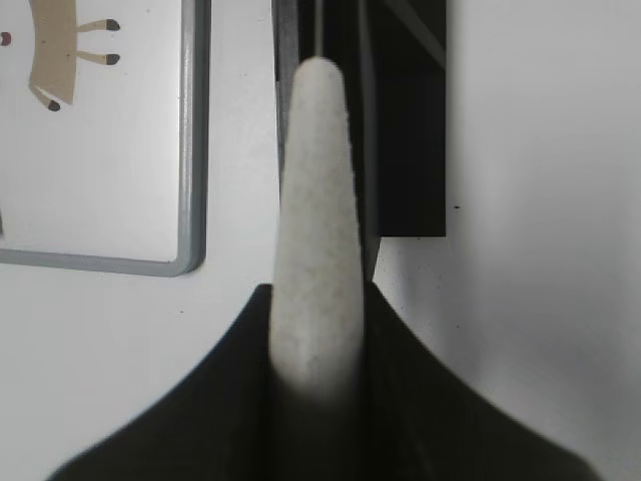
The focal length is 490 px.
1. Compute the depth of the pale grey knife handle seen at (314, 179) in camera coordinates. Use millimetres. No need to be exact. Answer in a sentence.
The pale grey knife handle seen at (314, 179) has a depth from the camera of 101 mm.
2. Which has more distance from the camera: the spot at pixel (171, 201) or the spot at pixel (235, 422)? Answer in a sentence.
Given the spot at pixel (235, 422) and the spot at pixel (171, 201), the farther one from the lens is the spot at pixel (171, 201).
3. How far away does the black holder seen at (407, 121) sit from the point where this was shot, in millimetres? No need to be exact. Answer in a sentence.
The black holder seen at (407, 121) appears at a camera distance of 221 mm.
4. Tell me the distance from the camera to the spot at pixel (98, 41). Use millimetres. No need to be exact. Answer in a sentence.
The camera sees the spot at pixel (98, 41) at a depth of 235 mm.
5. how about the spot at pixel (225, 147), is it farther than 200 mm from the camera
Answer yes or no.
Yes.
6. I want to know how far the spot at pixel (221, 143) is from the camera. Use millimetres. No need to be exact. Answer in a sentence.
From the lens, the spot at pixel (221, 143) is about 239 mm away.
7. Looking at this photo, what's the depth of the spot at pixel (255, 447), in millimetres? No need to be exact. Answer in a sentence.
Along the camera's viewing axis, the spot at pixel (255, 447) is 76 mm out.
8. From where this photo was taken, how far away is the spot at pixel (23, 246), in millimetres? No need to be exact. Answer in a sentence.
The spot at pixel (23, 246) is at a depth of 255 mm.
